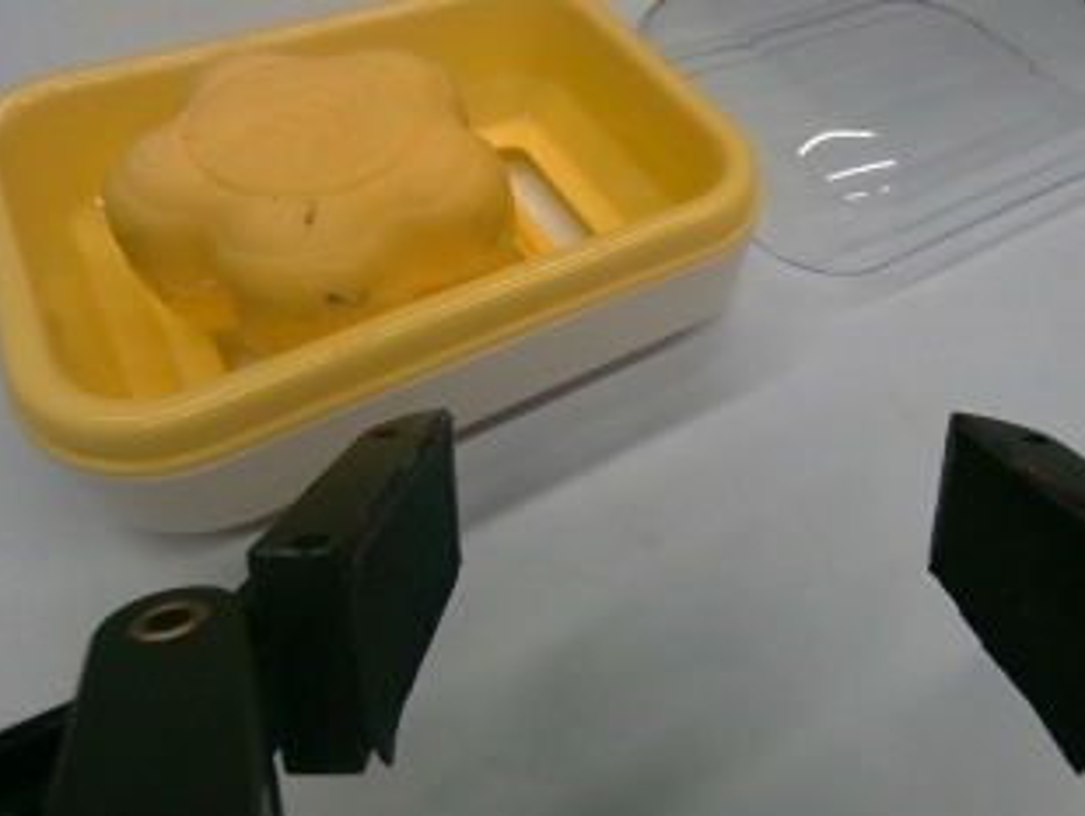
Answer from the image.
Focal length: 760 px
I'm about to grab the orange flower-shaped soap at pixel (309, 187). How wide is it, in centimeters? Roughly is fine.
About 6cm
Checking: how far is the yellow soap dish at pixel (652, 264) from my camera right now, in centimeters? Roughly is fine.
About 13cm
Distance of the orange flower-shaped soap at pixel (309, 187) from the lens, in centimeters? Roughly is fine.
About 12cm
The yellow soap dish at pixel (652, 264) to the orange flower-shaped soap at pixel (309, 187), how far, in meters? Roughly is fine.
About 0.06m
